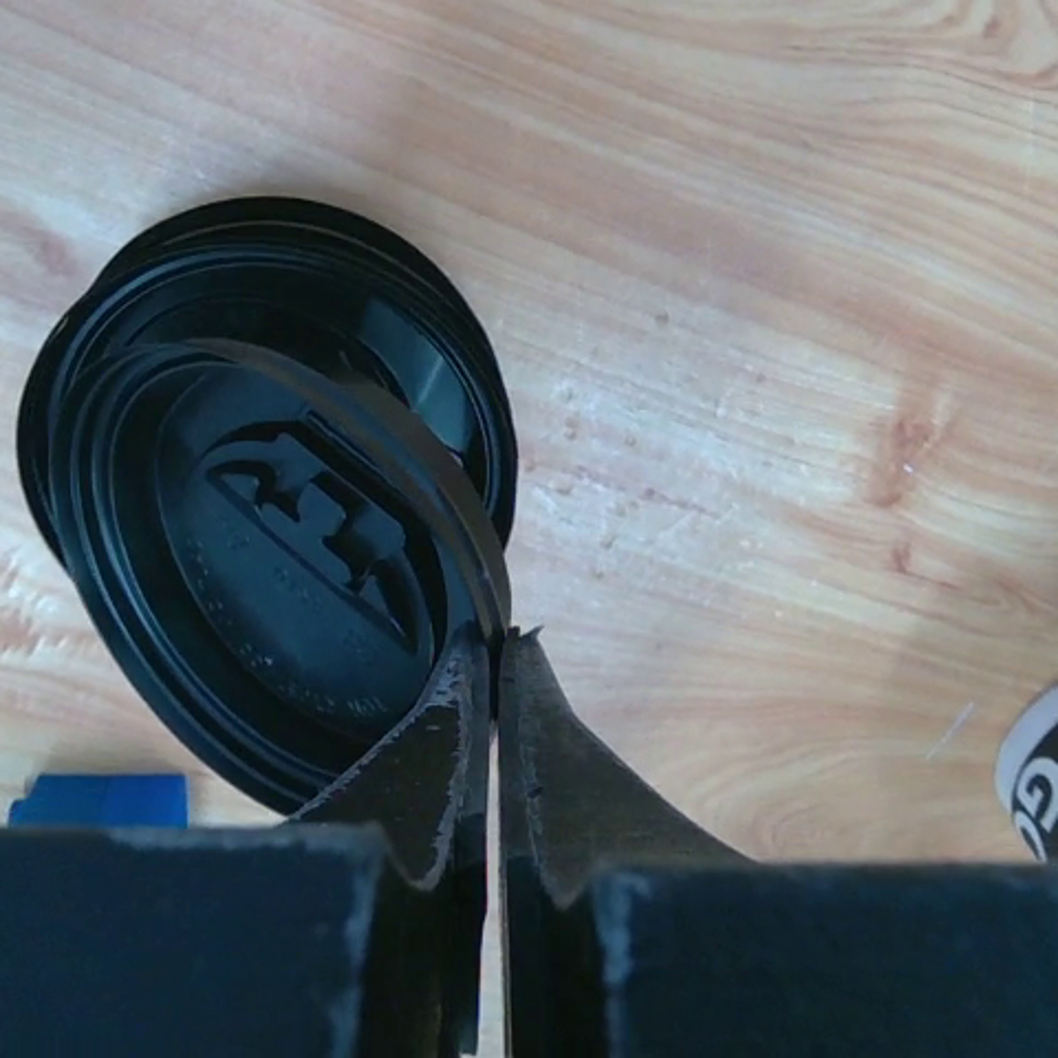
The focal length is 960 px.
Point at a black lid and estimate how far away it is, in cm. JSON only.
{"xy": [272, 530], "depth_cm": 16.4}
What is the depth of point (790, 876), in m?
0.034
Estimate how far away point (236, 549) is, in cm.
16.9
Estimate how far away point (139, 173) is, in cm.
19.7
